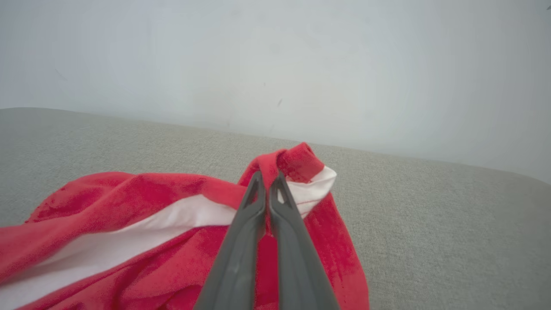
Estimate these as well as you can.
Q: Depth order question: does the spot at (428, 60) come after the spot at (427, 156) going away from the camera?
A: No
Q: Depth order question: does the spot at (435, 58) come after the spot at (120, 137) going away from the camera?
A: Yes
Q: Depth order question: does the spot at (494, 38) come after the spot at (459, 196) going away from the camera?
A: Yes
